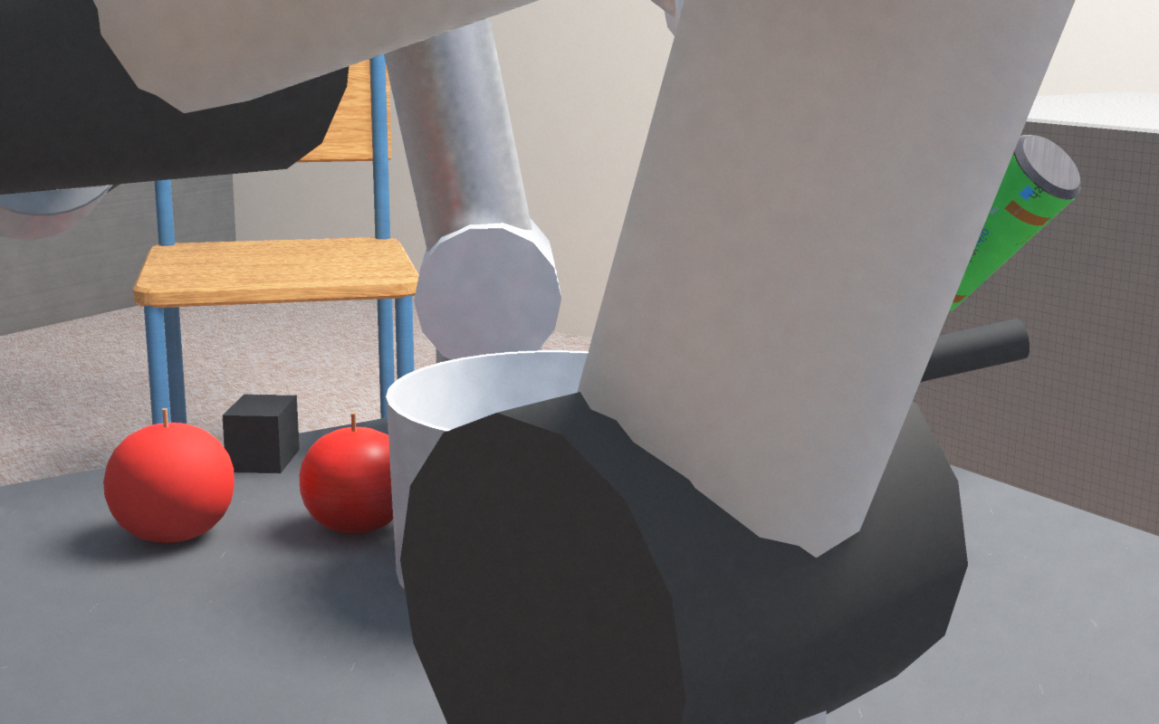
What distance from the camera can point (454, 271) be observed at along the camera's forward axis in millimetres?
891

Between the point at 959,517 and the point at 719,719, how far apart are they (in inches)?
3.75

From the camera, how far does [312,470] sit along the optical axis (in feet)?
2.521

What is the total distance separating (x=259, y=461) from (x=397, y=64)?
262 mm

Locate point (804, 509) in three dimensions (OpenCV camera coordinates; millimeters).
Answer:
(50, 33, 316)

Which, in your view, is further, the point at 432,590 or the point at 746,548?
the point at 432,590

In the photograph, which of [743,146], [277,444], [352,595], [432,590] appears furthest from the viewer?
[277,444]

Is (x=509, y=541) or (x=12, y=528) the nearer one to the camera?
(x=509, y=541)

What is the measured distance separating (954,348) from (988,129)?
479 mm

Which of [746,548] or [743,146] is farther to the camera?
[746,548]

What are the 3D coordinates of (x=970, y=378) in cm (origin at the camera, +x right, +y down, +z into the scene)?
(52.3, 2.2, 190.0)

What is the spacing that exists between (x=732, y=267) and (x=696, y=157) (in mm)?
24

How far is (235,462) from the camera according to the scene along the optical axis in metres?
0.888

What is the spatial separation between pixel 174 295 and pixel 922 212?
1984 mm

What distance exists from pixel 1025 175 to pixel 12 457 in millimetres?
2394

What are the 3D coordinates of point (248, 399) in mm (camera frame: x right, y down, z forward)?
(-213, 24, 915)

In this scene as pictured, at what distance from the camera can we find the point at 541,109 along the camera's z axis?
375.1 centimetres

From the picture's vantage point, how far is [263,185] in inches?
171.59

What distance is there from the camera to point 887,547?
0.344 meters

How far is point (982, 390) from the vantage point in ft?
6.183

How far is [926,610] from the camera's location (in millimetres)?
361

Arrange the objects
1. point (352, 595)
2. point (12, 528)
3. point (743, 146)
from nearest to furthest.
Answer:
point (743, 146), point (352, 595), point (12, 528)

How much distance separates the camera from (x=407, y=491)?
691mm
